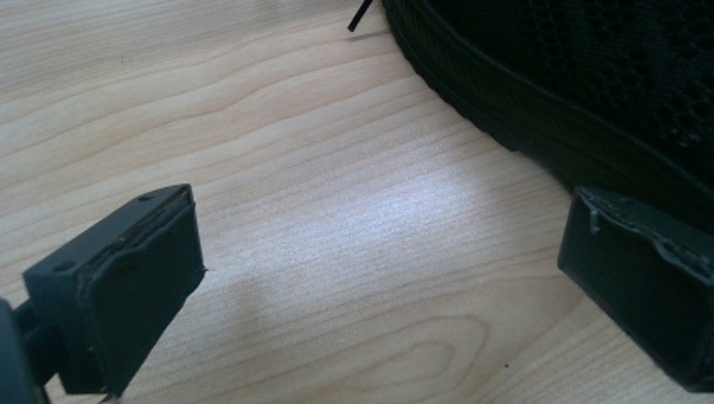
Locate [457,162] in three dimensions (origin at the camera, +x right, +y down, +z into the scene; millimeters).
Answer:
(38, -15, 139)

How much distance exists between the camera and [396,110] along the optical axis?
148 mm

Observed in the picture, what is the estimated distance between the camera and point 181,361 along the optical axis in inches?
4.23

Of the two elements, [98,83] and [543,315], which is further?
[98,83]

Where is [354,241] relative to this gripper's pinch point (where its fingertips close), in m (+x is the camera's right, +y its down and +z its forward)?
(-0.011, 0.006, 0.011)

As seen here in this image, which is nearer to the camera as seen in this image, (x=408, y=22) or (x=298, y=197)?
(x=298, y=197)

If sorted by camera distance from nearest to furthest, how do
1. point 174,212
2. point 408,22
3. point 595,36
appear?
point 174,212 → point 595,36 → point 408,22

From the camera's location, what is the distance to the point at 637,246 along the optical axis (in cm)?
6.7

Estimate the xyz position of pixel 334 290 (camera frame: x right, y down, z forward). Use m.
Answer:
(-0.007, 0.028, 0.118)

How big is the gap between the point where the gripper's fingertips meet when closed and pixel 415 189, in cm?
2.6

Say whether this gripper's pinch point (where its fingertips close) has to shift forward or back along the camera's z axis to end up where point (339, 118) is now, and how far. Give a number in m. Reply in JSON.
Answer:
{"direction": "forward", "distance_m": 0.032}

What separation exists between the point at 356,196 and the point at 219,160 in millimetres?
52

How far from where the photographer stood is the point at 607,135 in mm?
105

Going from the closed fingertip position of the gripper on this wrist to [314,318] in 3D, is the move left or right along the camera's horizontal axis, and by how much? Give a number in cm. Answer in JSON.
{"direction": "left", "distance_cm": 2.3}

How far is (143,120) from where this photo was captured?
141 mm

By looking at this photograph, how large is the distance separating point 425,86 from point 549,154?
5.7cm

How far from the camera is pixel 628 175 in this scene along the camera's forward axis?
0.349 ft

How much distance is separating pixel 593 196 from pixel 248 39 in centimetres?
14.7

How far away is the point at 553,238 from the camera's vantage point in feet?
0.420

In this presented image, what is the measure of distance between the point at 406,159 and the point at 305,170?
0.038 meters

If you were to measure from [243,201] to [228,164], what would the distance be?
0.017m

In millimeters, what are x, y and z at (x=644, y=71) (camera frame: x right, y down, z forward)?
(75, -34, 94)

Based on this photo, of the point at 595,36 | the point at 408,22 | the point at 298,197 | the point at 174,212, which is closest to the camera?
the point at 174,212

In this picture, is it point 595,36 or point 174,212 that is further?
point 595,36

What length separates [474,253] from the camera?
0.409 feet

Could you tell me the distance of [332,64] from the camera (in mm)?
157

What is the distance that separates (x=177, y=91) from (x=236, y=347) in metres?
0.103
